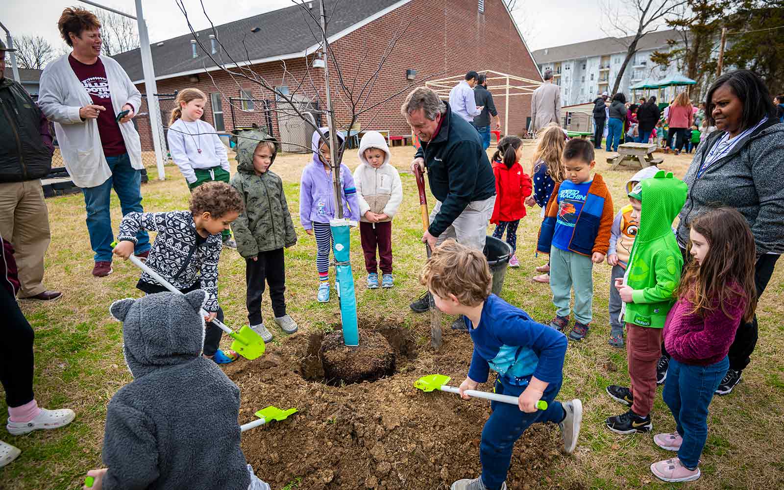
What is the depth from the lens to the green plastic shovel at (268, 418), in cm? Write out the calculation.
Edges: (240, 426), (297, 409)
Physical size across the line of sight ≈ 37.3 cm
Size in the image = √((297 − 240)² + (426 − 409)²) = 59 px
Focal length ≈ 420 px
Depth = focal length × physical size ÷ size in the image = 420 × 37.3 ÷ 59 = 265.5 cm
